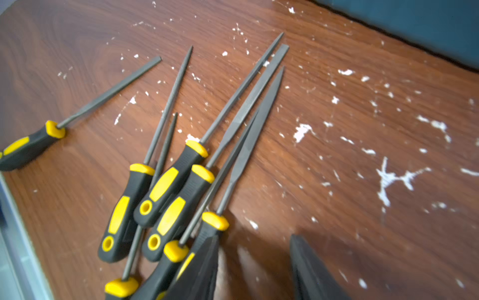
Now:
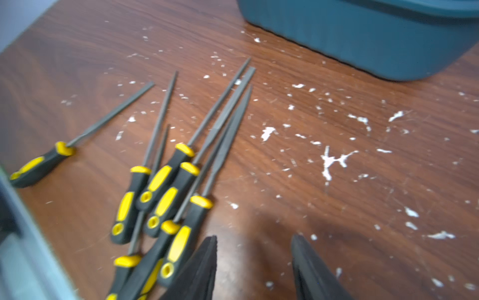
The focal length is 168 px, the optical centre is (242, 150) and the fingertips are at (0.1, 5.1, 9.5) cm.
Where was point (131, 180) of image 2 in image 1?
[129, 180]
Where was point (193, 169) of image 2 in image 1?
[207, 174]
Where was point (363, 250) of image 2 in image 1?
out of view
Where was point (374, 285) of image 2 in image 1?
out of view
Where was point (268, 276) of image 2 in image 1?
out of view
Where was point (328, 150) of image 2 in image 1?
[387, 164]
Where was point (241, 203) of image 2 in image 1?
[264, 222]
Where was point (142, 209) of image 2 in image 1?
[141, 223]
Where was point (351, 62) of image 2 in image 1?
[427, 43]
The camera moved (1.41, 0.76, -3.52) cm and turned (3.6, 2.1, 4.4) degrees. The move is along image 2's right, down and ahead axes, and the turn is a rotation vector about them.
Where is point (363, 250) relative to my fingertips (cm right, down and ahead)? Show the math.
Match in image 1: out of view, so can't triangulate
Depth by eye ~ 11.4 cm
Right of the camera ~ 8.2 cm
Down from the camera ~ 6.4 cm
From the fingertips = (right, down, depth) - fingertips = (8.2, 6.4, 11.4) - (0.1, 5.1, 9.5) = (8.1, 1.3, 1.9) cm
Is that point where the fingertips would close? no
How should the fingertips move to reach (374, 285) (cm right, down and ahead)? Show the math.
Match in image 1: out of view, so can't triangulate
Depth by eye ~ 10.6 cm
Right of the camera ~ 8.3 cm
Down from the camera ~ 8.0 cm
From the fingertips = (right, down, depth) - fingertips = (8.3, 8.0, 10.6) - (0.1, 5.1, 9.5) = (8.2, 2.9, 1.1) cm
Is that point where the fingertips would close? no
